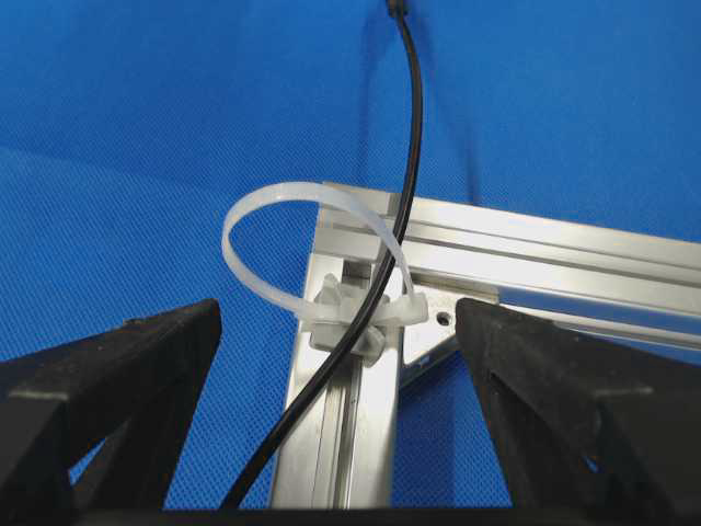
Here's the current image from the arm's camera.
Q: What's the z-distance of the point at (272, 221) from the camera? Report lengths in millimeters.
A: 243 millimeters
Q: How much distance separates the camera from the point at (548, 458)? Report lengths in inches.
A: 4.7 inches
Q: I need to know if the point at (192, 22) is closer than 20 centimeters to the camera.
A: no
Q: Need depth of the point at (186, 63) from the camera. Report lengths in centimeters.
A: 28.2 centimeters
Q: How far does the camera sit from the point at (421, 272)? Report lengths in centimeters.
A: 20.6 centimeters
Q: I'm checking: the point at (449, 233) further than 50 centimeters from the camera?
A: no
